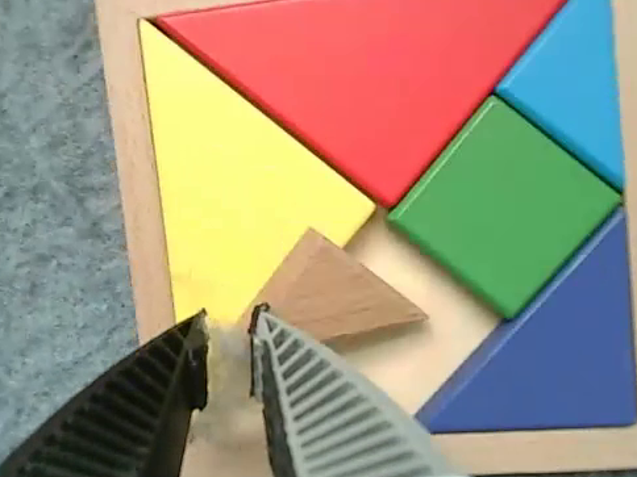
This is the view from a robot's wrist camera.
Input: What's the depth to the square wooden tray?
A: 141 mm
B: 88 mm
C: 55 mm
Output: A
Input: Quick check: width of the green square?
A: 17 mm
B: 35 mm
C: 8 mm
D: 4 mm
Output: B
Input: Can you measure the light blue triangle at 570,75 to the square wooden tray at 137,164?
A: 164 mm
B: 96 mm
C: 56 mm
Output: B
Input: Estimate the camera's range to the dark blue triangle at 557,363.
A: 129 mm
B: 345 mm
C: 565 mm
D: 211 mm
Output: A
